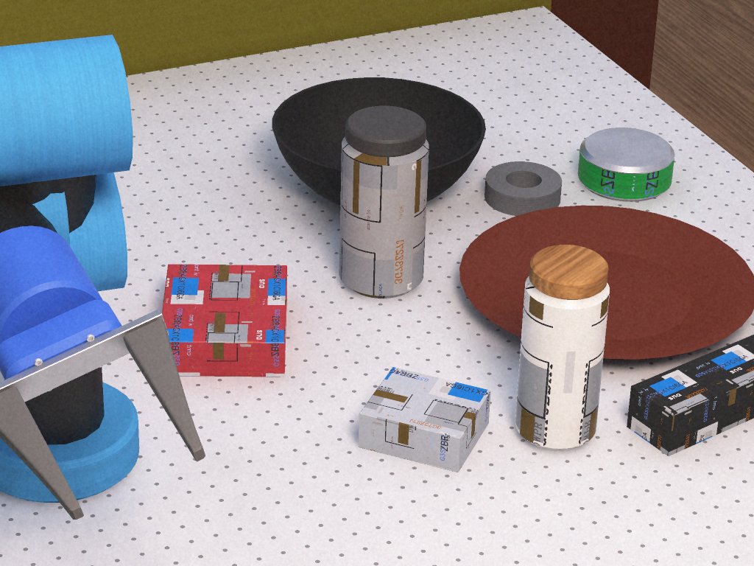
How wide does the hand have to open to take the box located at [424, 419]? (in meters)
0.1m
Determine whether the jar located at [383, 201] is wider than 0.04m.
Yes
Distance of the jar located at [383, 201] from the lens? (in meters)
1.7m
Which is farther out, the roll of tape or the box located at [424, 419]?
The roll of tape
